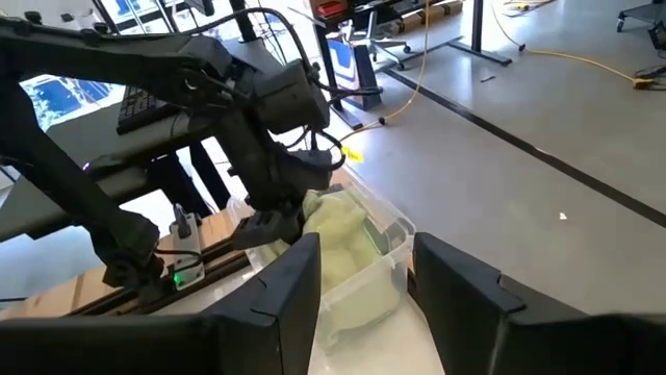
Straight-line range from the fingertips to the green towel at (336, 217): 13.1 in.
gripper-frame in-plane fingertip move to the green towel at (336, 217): Left: 0.5 in, down: 5.3 in.
